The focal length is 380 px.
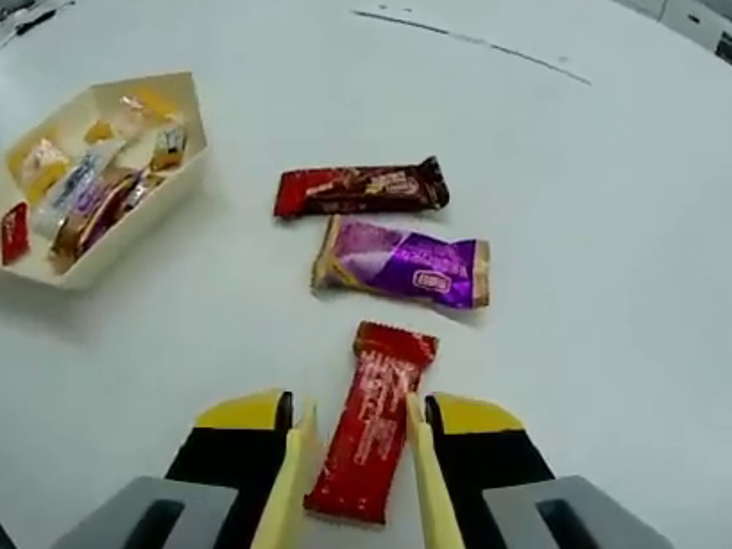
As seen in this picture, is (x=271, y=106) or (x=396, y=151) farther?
(x=271, y=106)

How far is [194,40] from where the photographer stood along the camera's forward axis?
0.354 meters

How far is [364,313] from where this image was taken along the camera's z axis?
179 mm

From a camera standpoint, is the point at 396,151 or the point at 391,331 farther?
the point at 396,151

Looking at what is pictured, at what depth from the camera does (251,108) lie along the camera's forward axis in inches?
10.54

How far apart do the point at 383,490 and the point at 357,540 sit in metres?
0.026

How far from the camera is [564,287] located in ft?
0.610

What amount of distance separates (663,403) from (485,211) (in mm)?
154

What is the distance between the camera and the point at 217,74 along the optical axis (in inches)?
11.87

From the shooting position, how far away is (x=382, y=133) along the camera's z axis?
251mm

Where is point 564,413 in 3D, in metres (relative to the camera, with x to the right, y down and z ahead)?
(0.091, 0.067, 0.150)

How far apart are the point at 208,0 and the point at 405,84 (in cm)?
42.6

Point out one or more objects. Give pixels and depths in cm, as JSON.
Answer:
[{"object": "red snack bar", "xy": [369, 421], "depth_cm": 14.1}, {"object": "purple packet", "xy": [401, 263], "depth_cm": 17.9}, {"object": "round white table", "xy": [655, 328], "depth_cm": 17.0}, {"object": "dark red bar", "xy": [360, 185], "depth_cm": 20.7}]

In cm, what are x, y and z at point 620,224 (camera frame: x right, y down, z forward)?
(16.9, -2.8, 21.0)

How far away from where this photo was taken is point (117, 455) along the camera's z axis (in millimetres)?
135

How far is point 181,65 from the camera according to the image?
318 millimetres

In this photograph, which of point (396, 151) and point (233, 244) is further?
point (396, 151)

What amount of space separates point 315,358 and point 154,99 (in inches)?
9.78
